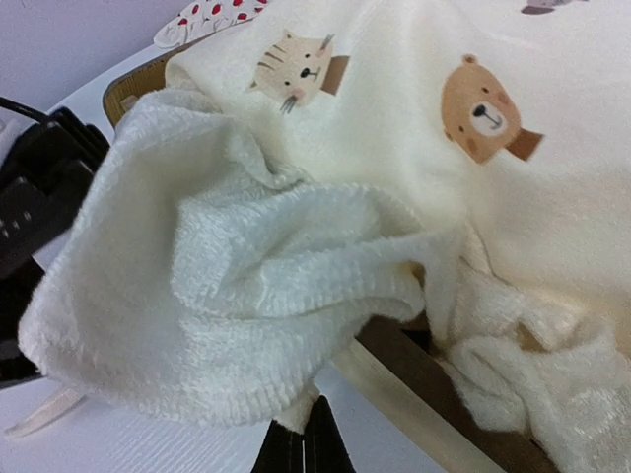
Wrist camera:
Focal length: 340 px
<question>Who's closer to the camera, the surface at (245, 145) or the surface at (178, 64)? Answer in JSON.</question>
<answer>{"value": "surface at (245, 145)"}</answer>
<question>depth check: the surface at (73, 200) beyond the surface at (300, 12)? Answer in JSON.</question>
<answer>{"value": false}</answer>
<question>depth of the plywood rail located at (414, 403)
In mm, please. Answer in JSON.</question>
<answer>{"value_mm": 72}</answer>
<question>In this picture, how far from the camera is the surface at (75, 171)? In mm, please. Answer in JSON.</question>
<answer>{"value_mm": 70}</answer>
